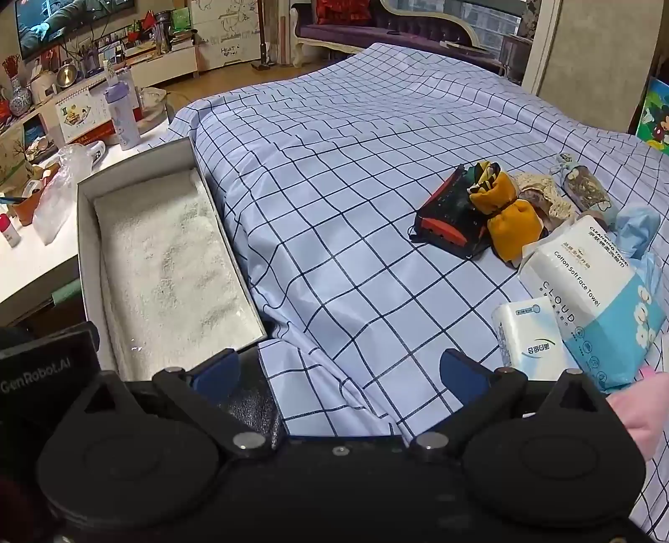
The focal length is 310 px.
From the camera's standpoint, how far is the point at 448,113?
517mm

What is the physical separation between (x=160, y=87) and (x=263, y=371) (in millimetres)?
2731

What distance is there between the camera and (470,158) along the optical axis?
391mm

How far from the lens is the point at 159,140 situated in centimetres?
63.9

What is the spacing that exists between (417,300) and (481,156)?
275 mm

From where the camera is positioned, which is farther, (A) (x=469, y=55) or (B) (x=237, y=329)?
(A) (x=469, y=55)

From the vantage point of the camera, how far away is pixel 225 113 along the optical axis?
533 mm

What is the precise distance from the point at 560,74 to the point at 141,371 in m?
1.241

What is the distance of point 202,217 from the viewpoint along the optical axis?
0.425 metres

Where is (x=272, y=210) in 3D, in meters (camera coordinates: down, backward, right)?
(-0.071, -0.335, -0.078)

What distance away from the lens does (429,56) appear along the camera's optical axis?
2.423ft

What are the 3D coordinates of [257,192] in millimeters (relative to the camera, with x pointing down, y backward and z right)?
(-96, -349, -100)

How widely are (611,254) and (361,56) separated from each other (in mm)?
922

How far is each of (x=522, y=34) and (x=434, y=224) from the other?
158.6cm

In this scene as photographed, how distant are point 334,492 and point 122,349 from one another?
38.6cm

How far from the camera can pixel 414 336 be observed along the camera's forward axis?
0.241 m

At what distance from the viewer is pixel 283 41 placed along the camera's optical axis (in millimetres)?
1935

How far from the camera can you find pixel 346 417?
0.214m

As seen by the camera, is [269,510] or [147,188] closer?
[269,510]

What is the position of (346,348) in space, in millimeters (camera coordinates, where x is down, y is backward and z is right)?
(62, -257, 3)

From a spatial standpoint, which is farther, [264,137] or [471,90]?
[471,90]

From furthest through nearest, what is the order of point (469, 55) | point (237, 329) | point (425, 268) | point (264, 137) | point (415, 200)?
point (469, 55), point (264, 137), point (237, 329), point (415, 200), point (425, 268)

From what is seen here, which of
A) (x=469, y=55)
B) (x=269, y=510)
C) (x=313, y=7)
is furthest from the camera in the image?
(x=313, y=7)
